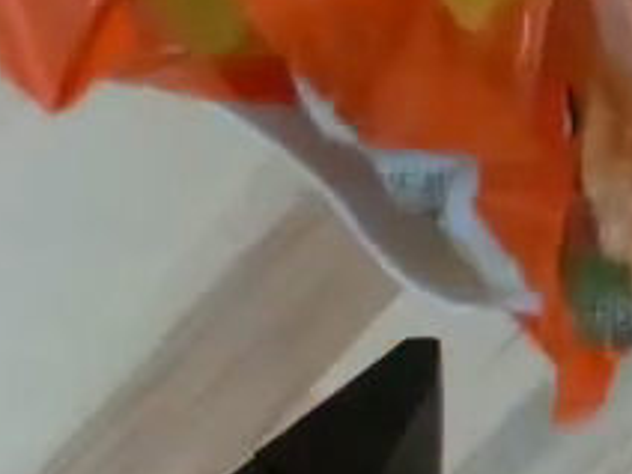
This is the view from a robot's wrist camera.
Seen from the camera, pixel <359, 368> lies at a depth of 23.7 cm.
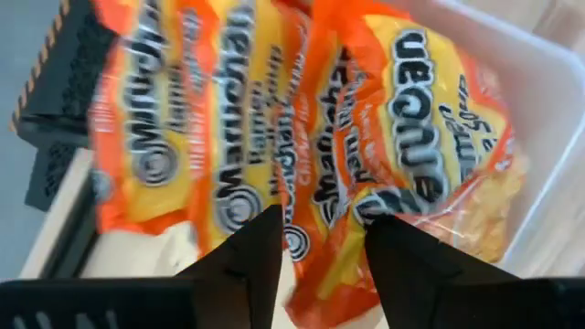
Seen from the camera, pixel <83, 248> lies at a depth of 24.3 cm.
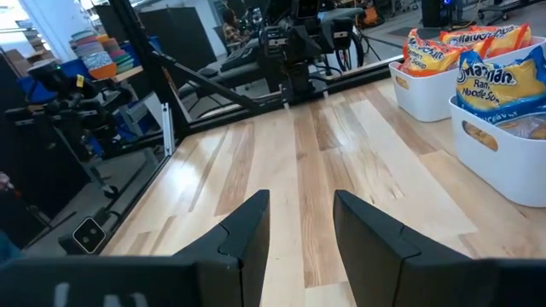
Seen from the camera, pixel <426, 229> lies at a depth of 27.7 cm.
